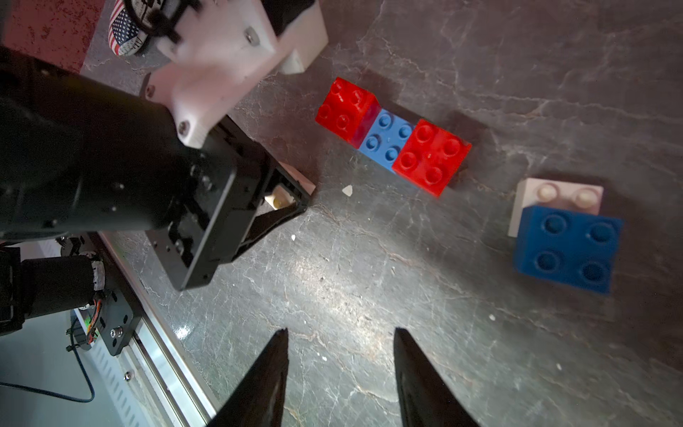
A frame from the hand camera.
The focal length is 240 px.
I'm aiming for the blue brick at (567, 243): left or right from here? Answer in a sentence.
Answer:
To center on the blue brick at (567, 243), the arm must translate right.
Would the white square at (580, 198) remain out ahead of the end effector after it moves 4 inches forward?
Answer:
Nope
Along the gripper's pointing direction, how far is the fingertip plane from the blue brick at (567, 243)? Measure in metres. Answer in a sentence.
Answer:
Depth-wise, along the approach, the blue brick at (567, 243) lies in front of the fingers by 0.031 metres.
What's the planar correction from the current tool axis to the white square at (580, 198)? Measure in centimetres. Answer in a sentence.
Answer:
In the tool frame, pointing the fingers straight at the white square at (580, 198) calls for a shift of 12.3 centimetres to the right and 3.8 centimetres up.
